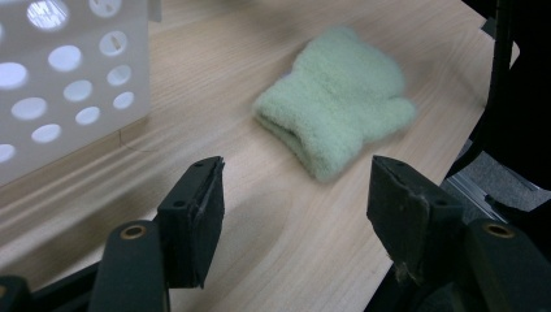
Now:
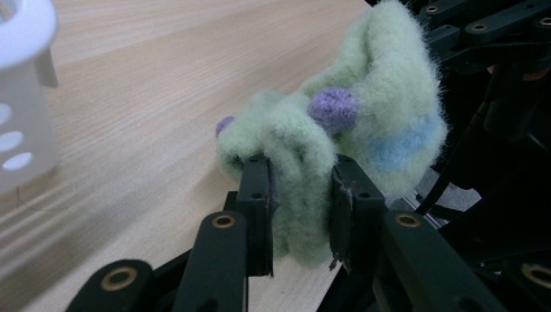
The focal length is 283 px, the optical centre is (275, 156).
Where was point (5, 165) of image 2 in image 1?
[115, 101]
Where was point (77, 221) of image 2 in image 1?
[166, 162]
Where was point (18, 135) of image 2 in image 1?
[128, 71]
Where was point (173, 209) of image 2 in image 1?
[247, 159]
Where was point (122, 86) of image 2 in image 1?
[198, 52]
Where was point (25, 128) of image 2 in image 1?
[133, 63]
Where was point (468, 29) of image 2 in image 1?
out of view
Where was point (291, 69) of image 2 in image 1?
hidden
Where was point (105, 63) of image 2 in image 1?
[184, 33]
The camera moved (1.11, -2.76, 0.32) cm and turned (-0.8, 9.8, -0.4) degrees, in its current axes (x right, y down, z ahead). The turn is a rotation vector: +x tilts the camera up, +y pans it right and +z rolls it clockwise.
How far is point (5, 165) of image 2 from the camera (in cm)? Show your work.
Same point in image 1: (115, 101)
Lens distortion: small
Corrected for the turn = (115, 101) rotated by (0.8, -9.8, 0.4) degrees = (43, 88)
Disparity in y = 88 - 165 = -77 px
Pixels from centre = 88 - 156 = -68 px
Depth = (focal length · move down - pixels from centre · move ahead) / disparity = (283 · (-2.76) - (-68) · 0.32) / (-77) = (-781.08 - (-21.76)) / (-77) = -759.32 / (-77) = 9.9 cm
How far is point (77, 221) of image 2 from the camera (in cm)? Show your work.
Same point in image 1: (166, 162)
Lens distortion: small
Corrected for the turn = (166, 162) rotated by (0.8, -9.8, 0.4) degrees = (106, 157)
Disparity in y = 157 - 221 = -64 px
Pixels from centre = 157 - 156 = 1 px
Depth = (focal length · move down - pixels from centre · move ahead) / disparity = (283 · (-2.76) - 1 · 0.32) / (-64) = (-781.08 - 0.32) / (-64) = -781.4 / (-64) = 12.2 cm
